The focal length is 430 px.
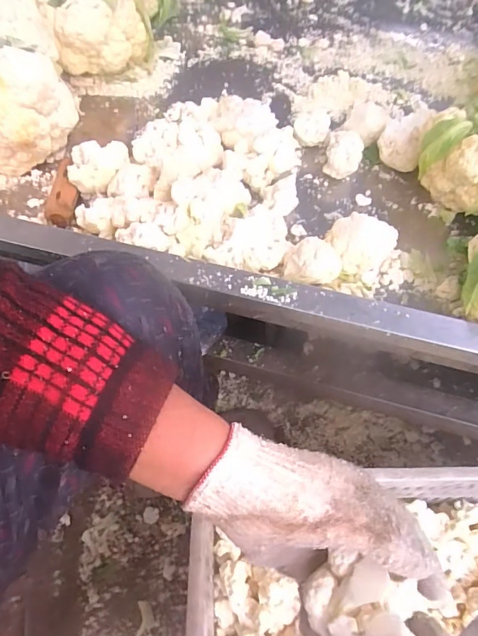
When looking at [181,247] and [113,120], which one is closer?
[181,247]

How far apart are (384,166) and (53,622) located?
2.660 feet

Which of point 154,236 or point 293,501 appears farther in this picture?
point 154,236

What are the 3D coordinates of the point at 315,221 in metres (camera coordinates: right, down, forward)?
(0.098, -0.123, 0.551)

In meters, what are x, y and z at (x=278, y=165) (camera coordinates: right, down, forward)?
(0.050, -0.192, 0.547)

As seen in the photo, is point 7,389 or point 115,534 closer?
point 7,389

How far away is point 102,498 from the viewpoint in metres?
0.73

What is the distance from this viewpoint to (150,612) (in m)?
0.65

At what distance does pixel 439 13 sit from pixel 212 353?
809mm

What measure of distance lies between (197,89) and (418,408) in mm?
589

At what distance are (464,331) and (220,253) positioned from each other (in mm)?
250

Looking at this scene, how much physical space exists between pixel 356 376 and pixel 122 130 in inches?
19.83

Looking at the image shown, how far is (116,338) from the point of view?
294 mm

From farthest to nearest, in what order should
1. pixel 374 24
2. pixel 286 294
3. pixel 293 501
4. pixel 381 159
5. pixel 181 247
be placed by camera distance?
pixel 374 24 → pixel 381 159 → pixel 181 247 → pixel 286 294 → pixel 293 501

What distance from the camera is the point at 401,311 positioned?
40.1cm

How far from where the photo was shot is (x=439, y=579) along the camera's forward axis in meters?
0.28

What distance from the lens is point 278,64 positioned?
72.7cm

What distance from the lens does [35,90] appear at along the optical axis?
498 mm

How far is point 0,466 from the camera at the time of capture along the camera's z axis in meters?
0.33

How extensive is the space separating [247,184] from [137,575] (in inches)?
23.87

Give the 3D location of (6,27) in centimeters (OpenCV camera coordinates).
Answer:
(-29.8, -37.1, 55.5)

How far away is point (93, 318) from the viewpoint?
29.7 centimetres

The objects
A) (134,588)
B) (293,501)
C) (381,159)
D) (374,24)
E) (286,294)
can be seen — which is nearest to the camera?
(293,501)
